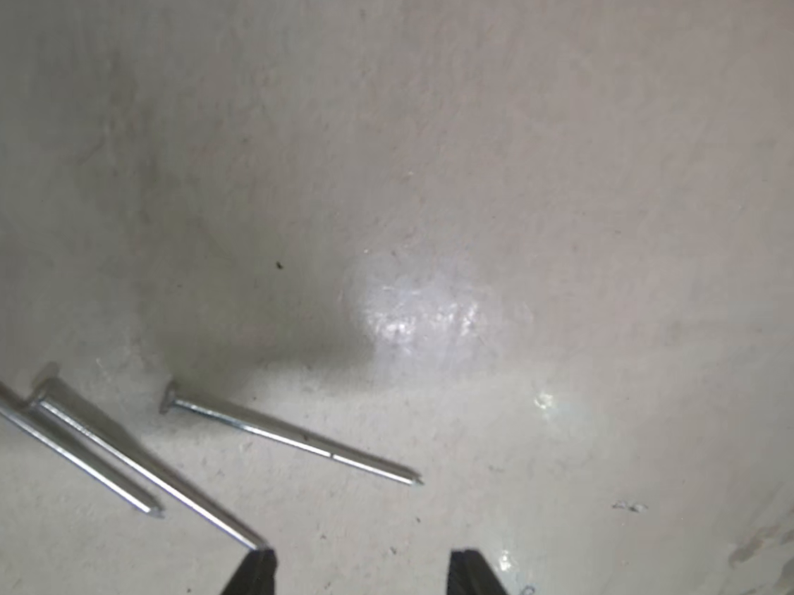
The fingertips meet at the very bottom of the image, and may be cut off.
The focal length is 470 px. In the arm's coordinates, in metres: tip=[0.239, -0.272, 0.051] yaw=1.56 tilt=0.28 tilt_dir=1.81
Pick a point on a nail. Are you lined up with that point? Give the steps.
Nail: pixel (217, 410)
Spot straight below the gripper: (339, 459)
Offset right in the image ≈ -0.028 m
Offset up in the image ≈ 0.019 m
Image right, in the arm's axes = (cos(yaw), sin(yaw)) = (cos(1.56), sin(1.56)) = (0.011, 1.000)
Image up, in the arm's axes = (-sin(yaw), cos(yaw)) = (-1.000, 0.011)
Move = offset right × image right + offset up × image up = -0.028 × (0.011, 1.000) + 0.019 × (-1.000, 0.011) = (-0.019, -0.028) m
New position = tip + move = (0.239, -0.272) + (-0.019, -0.028) = (0.220, -0.300) m
Length of the move = √((-0.019)² + (-0.028)²) = 0.034 m
Lined up (within 0.02 m)? 0.034 ≥ 0.02, so no
